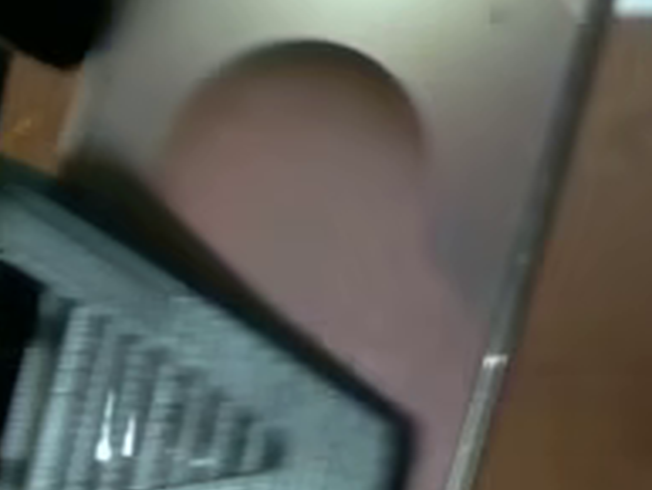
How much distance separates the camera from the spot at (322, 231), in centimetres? 16 centimetres or so.
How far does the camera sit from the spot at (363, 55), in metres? Approximately 0.16 metres.
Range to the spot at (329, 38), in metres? About 0.17 metres from the camera.
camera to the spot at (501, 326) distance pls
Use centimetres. I'd estimate 15 centimetres.
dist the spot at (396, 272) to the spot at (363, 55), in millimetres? The distance is about 33 millimetres.
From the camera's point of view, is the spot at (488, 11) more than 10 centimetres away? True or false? True.
